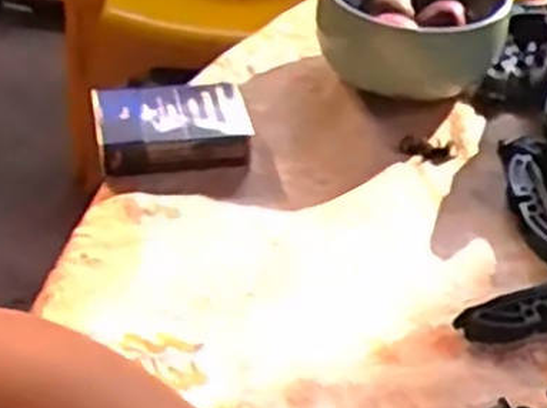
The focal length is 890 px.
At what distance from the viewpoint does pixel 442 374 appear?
1.380 feet

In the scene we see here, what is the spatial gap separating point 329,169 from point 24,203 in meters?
1.07

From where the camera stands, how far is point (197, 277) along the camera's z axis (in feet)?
1.50

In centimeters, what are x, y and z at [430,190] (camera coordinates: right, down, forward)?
(9.1, -0.8, 51.9)

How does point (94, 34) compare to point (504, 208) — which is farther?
point (94, 34)

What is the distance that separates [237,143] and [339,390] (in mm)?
169

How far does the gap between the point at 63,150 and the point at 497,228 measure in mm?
1436

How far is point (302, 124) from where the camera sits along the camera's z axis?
1.818ft

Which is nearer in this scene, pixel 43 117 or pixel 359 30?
pixel 359 30

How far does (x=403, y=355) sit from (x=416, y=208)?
0.346ft

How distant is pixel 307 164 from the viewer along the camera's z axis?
0.53 m

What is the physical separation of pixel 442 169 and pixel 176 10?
119.3cm

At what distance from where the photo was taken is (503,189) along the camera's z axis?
0.52 m

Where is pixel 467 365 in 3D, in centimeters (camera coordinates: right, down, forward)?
(9.2, 7.7, 42.5)

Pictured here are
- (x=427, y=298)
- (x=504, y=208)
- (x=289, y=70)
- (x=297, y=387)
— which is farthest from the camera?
(x=289, y=70)

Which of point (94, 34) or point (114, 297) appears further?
point (94, 34)

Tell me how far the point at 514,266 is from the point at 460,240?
32mm

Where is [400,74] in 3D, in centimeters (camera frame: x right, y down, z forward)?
(8.0, -8.1, 55.8)

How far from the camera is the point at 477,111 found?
578 millimetres

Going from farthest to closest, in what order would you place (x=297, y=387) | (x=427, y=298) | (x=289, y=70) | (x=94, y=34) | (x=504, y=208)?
1. (x=94, y=34)
2. (x=289, y=70)
3. (x=504, y=208)
4. (x=427, y=298)
5. (x=297, y=387)

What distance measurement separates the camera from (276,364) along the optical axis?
419mm

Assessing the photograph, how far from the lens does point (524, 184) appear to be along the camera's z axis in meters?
0.51

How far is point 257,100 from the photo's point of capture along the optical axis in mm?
567
